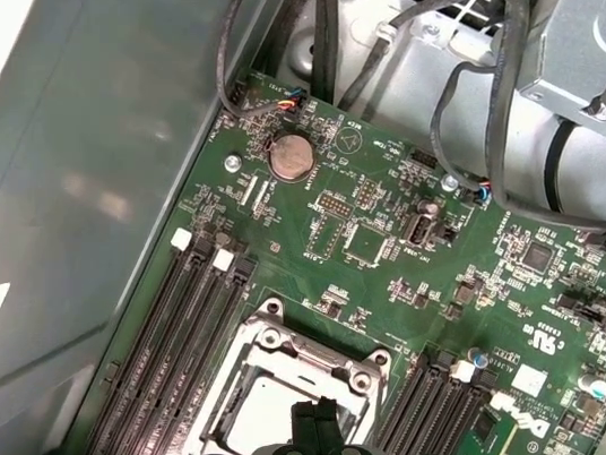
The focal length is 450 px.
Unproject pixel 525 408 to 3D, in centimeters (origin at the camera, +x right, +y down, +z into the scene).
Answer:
(10.4, 8.4, 21.3)

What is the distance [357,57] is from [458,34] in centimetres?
4.9

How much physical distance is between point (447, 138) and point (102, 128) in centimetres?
16.4

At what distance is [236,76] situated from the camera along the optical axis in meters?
0.21

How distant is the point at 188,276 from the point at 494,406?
0.478 feet

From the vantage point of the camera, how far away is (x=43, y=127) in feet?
0.30

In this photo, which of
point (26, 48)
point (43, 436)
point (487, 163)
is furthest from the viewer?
point (43, 436)

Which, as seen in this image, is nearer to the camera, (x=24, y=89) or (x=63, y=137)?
(x=24, y=89)

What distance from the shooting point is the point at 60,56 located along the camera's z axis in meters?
0.09

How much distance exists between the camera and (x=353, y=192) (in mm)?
210

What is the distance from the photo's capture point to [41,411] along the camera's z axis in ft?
0.59

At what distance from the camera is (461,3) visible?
200 mm

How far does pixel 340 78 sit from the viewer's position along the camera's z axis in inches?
8.90

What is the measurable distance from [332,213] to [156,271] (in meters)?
0.09

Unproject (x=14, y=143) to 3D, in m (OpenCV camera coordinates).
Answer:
(-0.058, -0.017, 0.086)

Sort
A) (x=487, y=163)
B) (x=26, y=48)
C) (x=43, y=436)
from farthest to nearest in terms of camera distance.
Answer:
(x=43, y=436)
(x=487, y=163)
(x=26, y=48)

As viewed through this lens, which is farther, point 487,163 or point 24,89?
point 487,163

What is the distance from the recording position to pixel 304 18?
22.4cm

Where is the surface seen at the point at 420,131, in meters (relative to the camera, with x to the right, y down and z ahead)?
(0.057, -0.047, 0.224)

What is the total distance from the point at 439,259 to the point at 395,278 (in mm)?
22

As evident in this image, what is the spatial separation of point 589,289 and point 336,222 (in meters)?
0.12

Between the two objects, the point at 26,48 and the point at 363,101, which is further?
the point at 363,101

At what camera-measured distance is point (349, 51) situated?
22.6 centimetres
